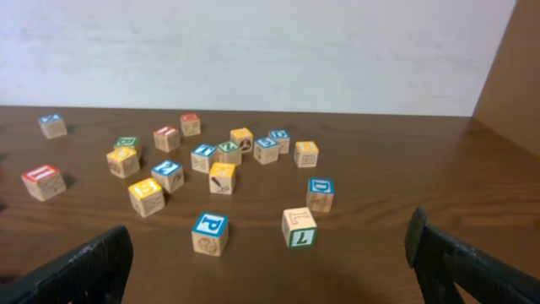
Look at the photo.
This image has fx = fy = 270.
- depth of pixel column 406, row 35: 0.56 m
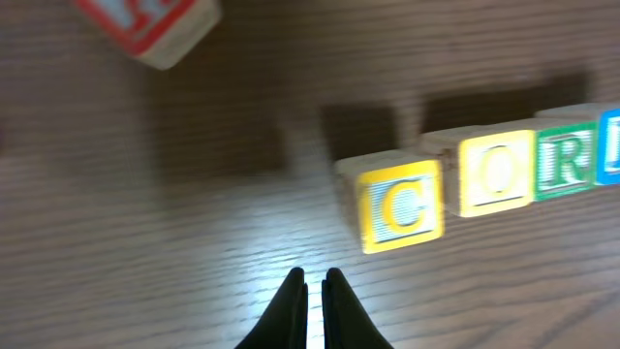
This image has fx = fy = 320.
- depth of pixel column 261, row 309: 0.14 m
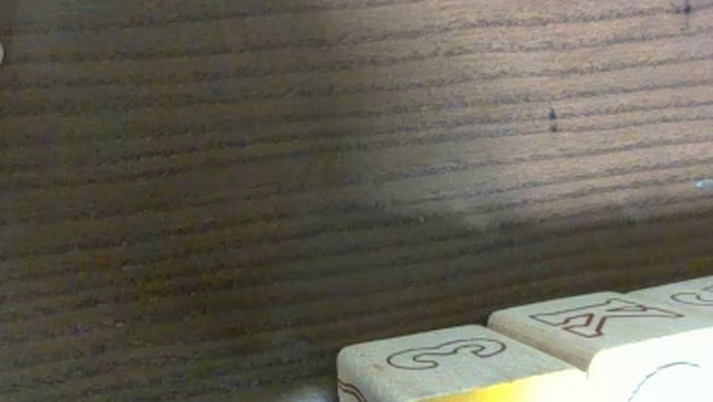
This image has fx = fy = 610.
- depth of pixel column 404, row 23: 0.11 m
